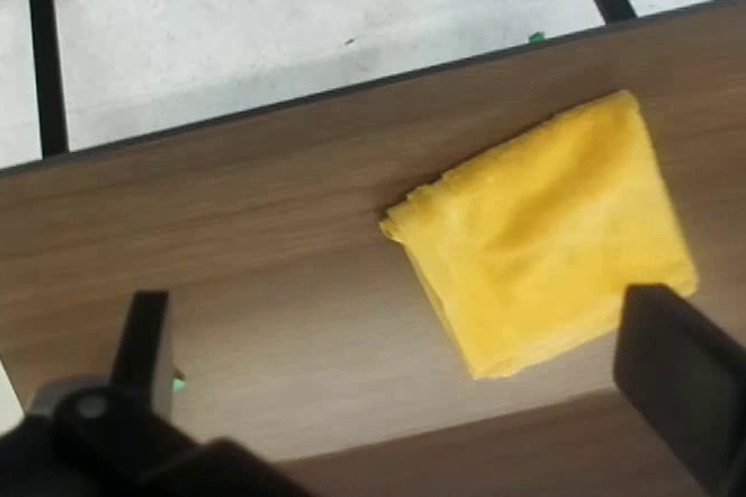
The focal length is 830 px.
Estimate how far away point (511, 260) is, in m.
0.56
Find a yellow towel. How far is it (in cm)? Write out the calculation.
Pixel: (542, 227)
Edge pixels: (428, 294), (664, 186)
Size in the image = sqrt((664 - 428)**2 + (294 - 186)**2) = 260 px
True size ~ 16.8 cm
Depth = focal length * true size / size in the image = 830 * 16.8 / 260 = 53.6 cm
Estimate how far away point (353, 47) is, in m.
1.20
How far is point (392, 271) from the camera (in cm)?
58.1
